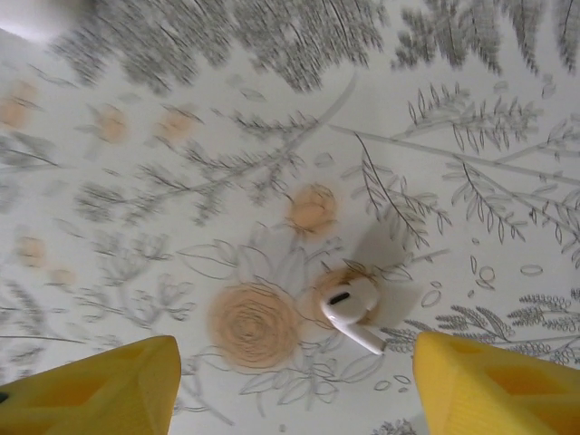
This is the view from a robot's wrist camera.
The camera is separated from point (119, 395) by 64 mm.
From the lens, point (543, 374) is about 68 mm away.
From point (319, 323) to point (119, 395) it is 95 mm.
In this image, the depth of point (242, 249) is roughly 149 mm.
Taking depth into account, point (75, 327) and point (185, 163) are 92 mm apart.
